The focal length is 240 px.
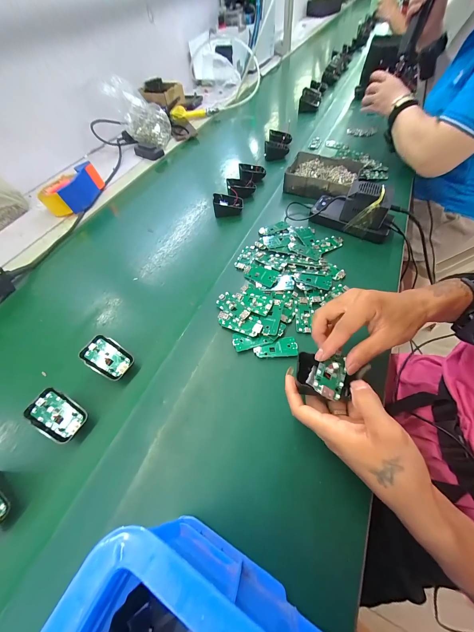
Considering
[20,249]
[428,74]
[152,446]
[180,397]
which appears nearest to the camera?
[152,446]

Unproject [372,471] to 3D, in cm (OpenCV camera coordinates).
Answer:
(11.6, 13.3, 20.5)

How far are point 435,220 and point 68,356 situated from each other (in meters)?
0.958

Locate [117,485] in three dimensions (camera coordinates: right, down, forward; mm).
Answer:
(-133, 189, 268)

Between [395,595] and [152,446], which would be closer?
[152,446]

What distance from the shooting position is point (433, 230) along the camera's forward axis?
2.200ft

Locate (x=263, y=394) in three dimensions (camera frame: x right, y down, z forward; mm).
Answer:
(38, 110, 338)

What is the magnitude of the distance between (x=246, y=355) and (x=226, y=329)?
0.173 ft

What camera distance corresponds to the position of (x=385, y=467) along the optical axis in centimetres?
19.9

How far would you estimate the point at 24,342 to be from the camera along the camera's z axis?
18.41 inches

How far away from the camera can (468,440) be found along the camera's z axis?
0.314 metres

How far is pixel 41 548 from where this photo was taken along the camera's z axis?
24.9cm

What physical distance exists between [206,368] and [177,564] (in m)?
0.223

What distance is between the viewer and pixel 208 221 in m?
0.555

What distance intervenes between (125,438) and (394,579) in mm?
415

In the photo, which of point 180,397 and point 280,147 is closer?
point 180,397

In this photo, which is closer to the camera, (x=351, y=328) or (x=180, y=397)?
(x=351, y=328)

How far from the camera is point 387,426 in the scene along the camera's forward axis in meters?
0.204

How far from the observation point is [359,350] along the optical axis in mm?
272

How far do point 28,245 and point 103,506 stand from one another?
60.6 centimetres

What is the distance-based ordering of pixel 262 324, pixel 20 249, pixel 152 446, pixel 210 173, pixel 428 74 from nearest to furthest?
pixel 152 446
pixel 262 324
pixel 20 249
pixel 428 74
pixel 210 173

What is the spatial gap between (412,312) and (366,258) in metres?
0.226

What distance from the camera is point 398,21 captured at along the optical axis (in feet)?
5.559
